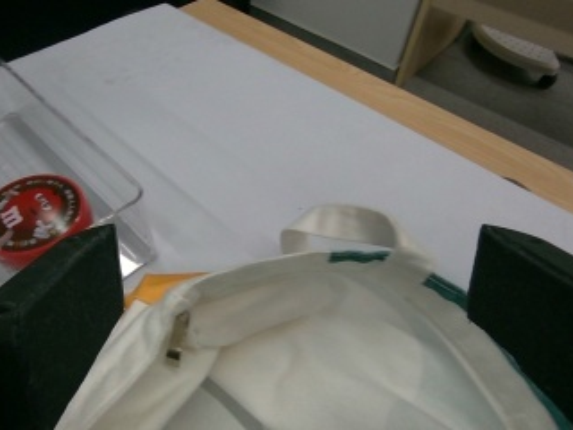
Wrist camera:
delta depth the surface at (335, 74) vs the surface at (90, 199) in centimetres? Number only.
19.7
delta depth the surface at (169, 88) vs the surface at (51, 332) in centimetres? Number only.
38.7
delta depth the surface at (554, 110) vs the surface at (31, 128) in centimetres? Number only.
116.0
